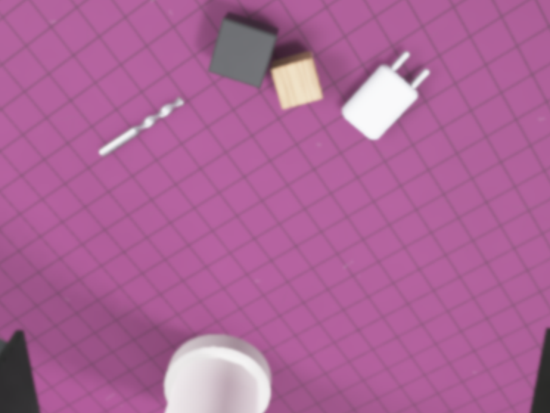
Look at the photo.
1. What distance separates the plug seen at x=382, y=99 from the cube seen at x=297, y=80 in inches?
2.4
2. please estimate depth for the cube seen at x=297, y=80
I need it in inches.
14.9
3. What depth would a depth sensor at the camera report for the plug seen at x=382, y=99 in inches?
15.5
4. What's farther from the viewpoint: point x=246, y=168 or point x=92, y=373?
point x=92, y=373
